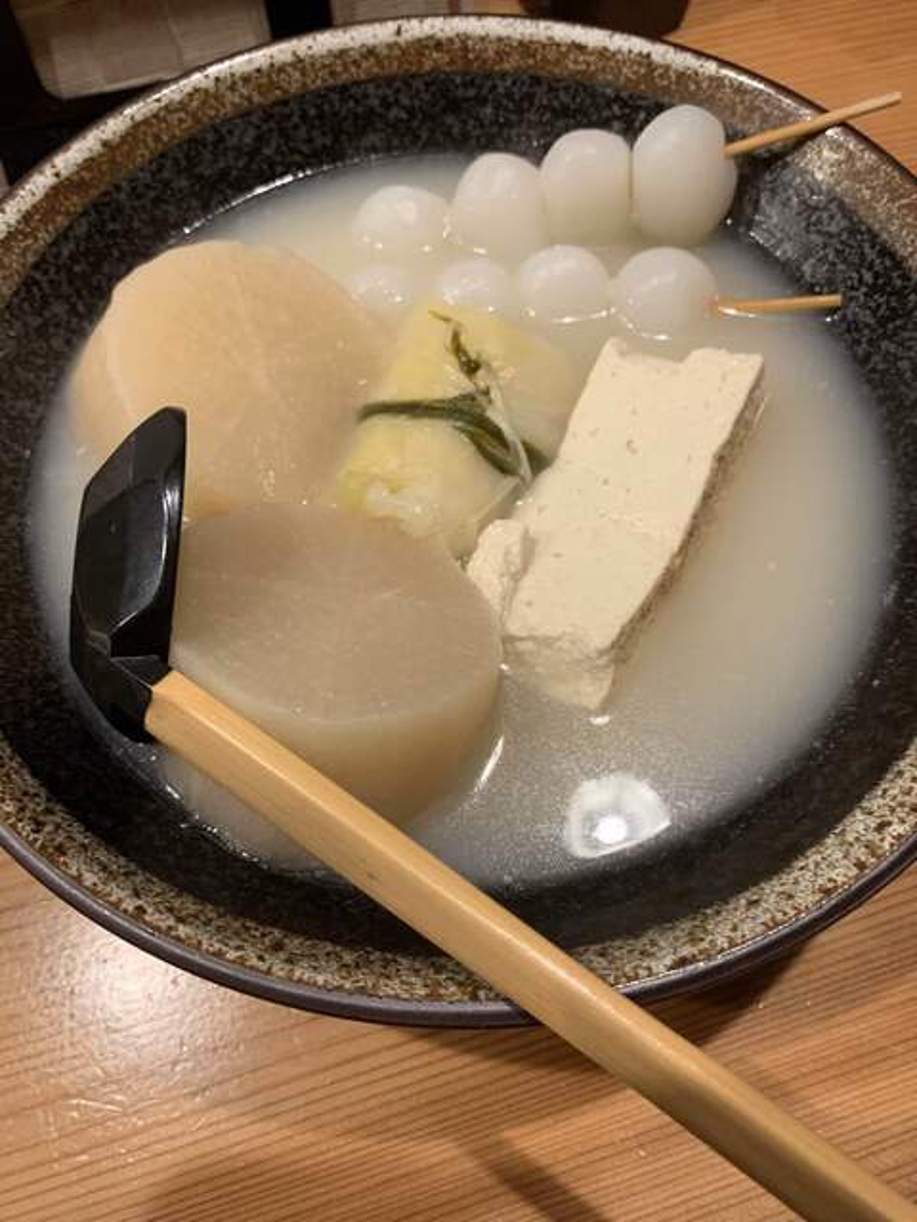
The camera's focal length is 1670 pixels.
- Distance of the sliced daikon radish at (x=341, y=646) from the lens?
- 312 millimetres
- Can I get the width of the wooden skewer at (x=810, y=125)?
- 3 millimetres
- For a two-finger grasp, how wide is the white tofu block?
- 32 millimetres
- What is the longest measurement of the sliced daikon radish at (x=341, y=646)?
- 67 millimetres
